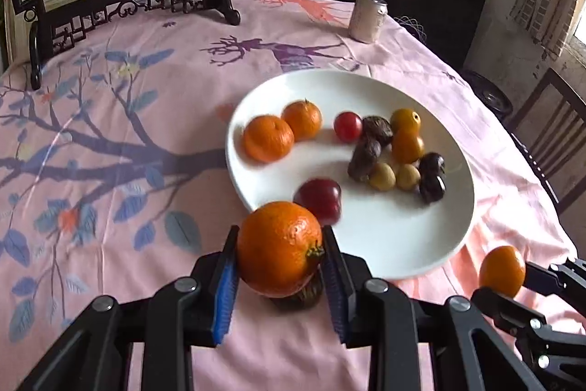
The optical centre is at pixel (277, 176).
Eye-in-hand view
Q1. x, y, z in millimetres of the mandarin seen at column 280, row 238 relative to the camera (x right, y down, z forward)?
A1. (0, 27, 95)

